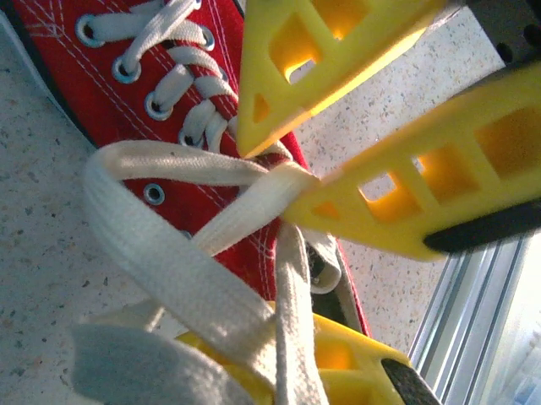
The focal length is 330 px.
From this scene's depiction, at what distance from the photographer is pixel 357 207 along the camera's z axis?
71mm

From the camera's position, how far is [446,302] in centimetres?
25.3

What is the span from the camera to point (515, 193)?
0.056 metres

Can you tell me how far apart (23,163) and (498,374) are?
1.223 feet

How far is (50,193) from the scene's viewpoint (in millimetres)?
135

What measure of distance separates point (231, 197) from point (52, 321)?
94 millimetres

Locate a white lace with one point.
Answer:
(169, 261)

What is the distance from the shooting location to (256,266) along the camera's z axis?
4.33 inches

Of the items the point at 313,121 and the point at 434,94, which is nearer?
the point at 313,121

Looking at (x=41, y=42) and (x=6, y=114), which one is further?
(x=6, y=114)

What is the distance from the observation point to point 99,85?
11.0cm

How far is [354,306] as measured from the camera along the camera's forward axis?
0.132 m

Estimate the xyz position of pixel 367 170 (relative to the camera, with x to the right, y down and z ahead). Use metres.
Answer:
(0.020, -0.007, 0.067)

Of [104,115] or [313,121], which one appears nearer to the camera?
[104,115]

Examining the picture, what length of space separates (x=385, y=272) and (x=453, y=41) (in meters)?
0.194

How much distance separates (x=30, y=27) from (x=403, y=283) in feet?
0.790

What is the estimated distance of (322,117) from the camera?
20.0 centimetres

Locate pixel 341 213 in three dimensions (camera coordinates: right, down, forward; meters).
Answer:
(0.016, 0.003, 0.074)
